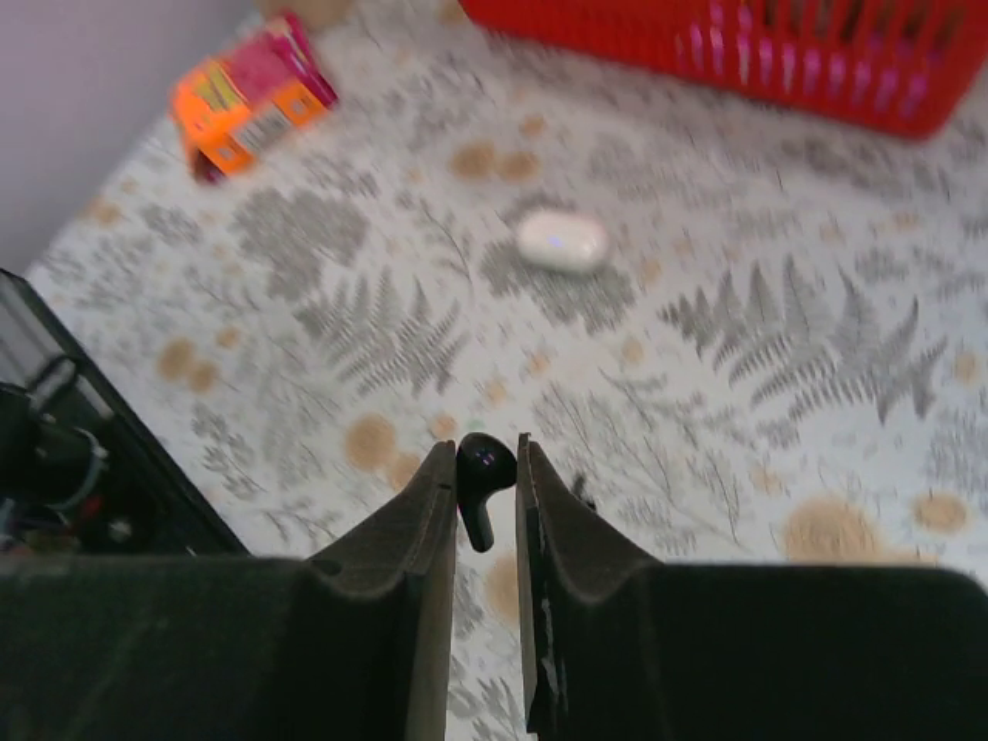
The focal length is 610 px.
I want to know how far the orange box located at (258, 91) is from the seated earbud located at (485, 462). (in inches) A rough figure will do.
Approximately 21 in.
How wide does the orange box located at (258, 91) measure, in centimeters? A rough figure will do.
Approximately 14 cm.
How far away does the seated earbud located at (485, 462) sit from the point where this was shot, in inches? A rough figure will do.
Approximately 5 in.
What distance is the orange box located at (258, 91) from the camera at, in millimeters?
Approximately 544 mm.
